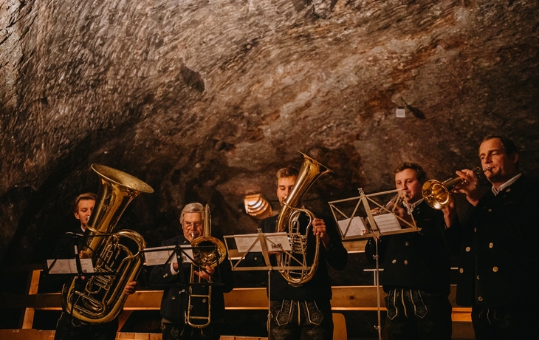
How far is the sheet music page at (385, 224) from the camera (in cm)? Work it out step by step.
Edge pixels: (376, 224), (398, 220)
Real span ≈ 16.5 cm
Span in the image = √((398 − 376)² + (224 − 220)²) = 22 px
Focal length ≈ 480 px
Distance from the camera = focal length × real span ÷ span in the image = 480 × 16.5 ÷ 22 = 360.0 cm
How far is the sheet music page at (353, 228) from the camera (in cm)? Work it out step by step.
Edge pixels: (340, 230), (364, 224)
Real span ≈ 19.3 cm
Span in the image = √((364 − 340)² + (230 − 224)²) = 25 px
Distance from the camera = focal length × real span ÷ span in the image = 480 × 19.3 ÷ 25 = 370.6 cm
